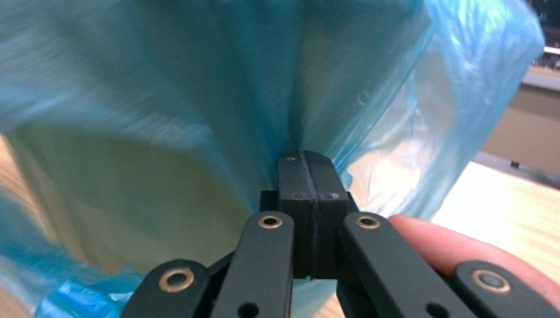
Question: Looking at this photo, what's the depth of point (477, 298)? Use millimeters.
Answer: approx. 52 mm

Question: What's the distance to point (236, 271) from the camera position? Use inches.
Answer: approx. 2.2 in

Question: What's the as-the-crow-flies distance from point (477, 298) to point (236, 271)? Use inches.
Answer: approx. 1.7 in

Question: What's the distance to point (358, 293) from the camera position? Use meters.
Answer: approx. 0.070 m

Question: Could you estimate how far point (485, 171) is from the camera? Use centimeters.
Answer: approx. 45.8 cm

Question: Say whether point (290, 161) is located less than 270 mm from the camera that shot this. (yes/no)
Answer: yes

